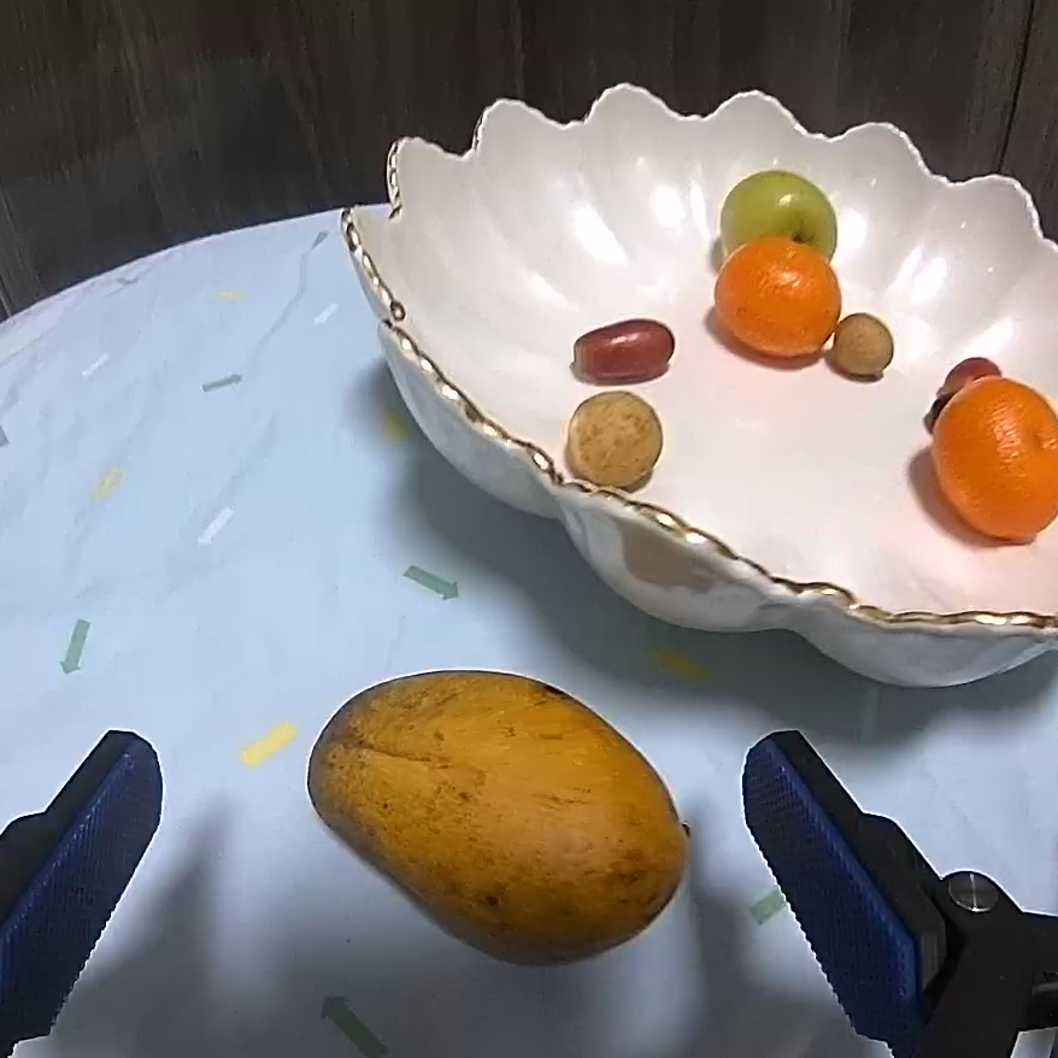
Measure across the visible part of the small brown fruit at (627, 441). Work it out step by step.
Actual size ≈ 2.5 cm
Edge pixels: (567, 426), (661, 450)
Apparent size = √((661 - 567)² + (450 - 426)²) = 97 px
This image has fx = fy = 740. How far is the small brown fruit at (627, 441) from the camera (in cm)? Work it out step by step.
Distance = focal length · actual size / apparent size = 740 · 2.5 / 97 = 19.1 cm
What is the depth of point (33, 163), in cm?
31.5
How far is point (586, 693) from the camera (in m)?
0.166
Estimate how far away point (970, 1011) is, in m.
0.046
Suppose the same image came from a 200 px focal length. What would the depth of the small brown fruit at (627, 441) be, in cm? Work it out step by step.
Distance = focal length · actual size / apparent size = 200 · 2.5 / 97 = 5.2 cm
